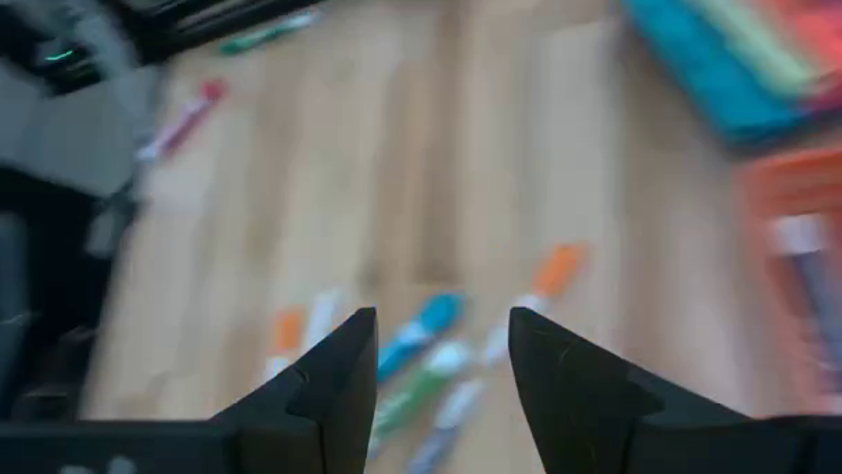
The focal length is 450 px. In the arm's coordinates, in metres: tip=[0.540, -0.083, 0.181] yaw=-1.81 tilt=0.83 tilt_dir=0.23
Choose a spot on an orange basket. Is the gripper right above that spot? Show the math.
Orange basket: at (794, 180)
Going straight down, the gripper lands at: (557, 373)
Offset right in the picture ≈ 0.118 m
Offset up in the picture ≈ 0.075 m
Picture right, in the arm's axes = (cos(yaw), sin(yaw)) = (cos(-1.81), sin(-1.81)) = (-0.237, -0.972)
Picture up, in the arm's axes = (-sin(yaw), cos(yaw)) = (0.972, -0.237)
Move = offset right × picture right + offset up × picture up = 0.118 × (-0.237, -0.972) + 0.075 × (0.972, -0.237) = (0.045, -0.132) m
Target = tip + move = (0.540, -0.083) + (0.045, -0.132) = (0.585, -0.215) m
Distance to move = √(0.045² + (-0.132)²) = 0.139 m
Lined up (within 0.02 m)? 0.139 ≥ 0.02, so no
